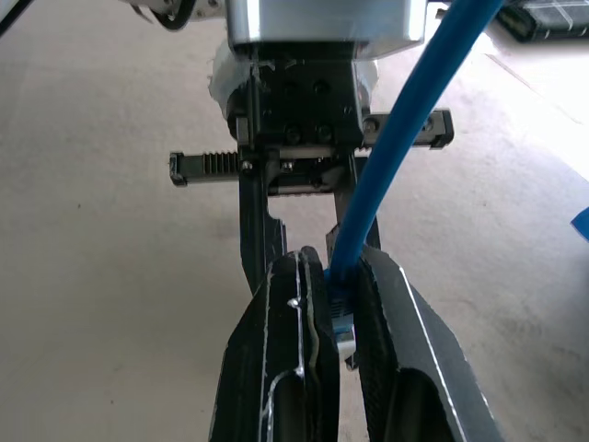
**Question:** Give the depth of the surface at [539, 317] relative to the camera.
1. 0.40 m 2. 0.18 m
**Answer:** 2.

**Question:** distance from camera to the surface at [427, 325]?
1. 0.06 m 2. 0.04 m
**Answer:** 1.

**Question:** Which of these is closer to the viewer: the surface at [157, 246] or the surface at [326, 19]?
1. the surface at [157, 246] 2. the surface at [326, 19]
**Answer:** 2.

